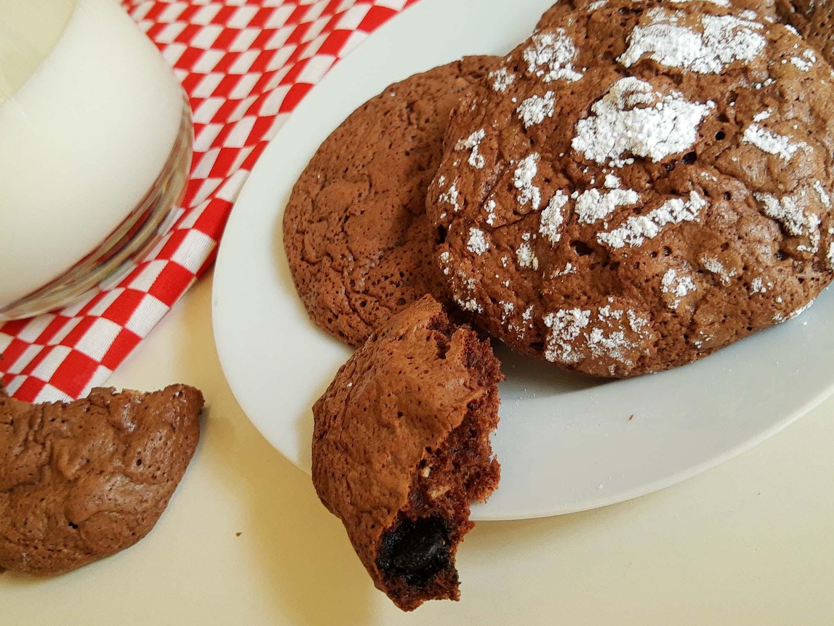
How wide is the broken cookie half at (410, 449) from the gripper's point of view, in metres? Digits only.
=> 0.031
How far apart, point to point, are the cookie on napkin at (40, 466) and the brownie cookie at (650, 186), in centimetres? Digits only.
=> 14.0
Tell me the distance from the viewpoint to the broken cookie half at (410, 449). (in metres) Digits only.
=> 0.181
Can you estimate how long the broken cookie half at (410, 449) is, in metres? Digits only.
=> 0.054
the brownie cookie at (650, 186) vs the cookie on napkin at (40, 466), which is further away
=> cookie on napkin
